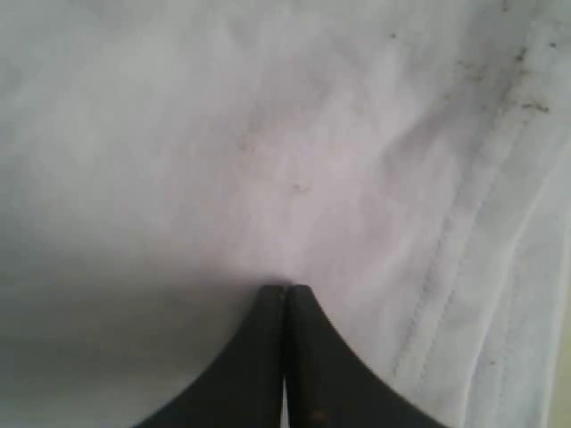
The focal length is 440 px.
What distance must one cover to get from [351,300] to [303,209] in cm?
2.9

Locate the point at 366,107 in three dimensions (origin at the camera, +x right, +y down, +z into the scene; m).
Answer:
(0.022, -0.024, 0.119)

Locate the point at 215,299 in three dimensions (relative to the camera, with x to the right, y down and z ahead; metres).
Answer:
(-0.018, 0.026, 0.114)

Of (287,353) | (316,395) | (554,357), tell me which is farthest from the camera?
(554,357)

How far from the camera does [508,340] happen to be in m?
0.13

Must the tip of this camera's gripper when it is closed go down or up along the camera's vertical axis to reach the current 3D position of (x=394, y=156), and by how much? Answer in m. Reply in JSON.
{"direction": "up", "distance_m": 0.043}

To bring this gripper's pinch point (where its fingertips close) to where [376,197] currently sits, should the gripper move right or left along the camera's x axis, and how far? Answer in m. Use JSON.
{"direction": "right", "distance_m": 0.026}

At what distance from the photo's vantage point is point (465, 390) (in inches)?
5.06

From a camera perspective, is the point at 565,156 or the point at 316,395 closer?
the point at 316,395

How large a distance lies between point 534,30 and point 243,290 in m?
0.11

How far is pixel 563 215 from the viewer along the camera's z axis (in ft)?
0.42

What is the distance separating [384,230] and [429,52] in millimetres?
51

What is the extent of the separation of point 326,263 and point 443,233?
36 mm

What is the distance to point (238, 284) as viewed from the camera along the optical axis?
115 mm

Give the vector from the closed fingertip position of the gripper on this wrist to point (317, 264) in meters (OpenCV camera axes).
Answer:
(0.010, -0.013, 0.000)

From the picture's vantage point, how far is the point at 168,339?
0.364ft

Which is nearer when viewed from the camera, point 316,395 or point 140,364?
point 316,395

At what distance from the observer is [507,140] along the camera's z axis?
0.417 ft

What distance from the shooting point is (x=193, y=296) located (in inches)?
4.40

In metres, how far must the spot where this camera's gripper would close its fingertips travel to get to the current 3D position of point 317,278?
0.01

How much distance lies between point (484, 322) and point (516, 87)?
6.8 centimetres

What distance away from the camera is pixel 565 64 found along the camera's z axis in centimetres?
12.4

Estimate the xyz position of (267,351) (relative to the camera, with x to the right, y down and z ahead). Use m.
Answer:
(-0.003, 0.029, 0.083)

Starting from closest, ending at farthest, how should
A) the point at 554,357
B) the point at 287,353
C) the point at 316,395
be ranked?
the point at 316,395 < the point at 287,353 < the point at 554,357

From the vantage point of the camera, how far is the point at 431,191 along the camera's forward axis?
4.96 inches

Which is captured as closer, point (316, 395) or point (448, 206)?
point (316, 395)
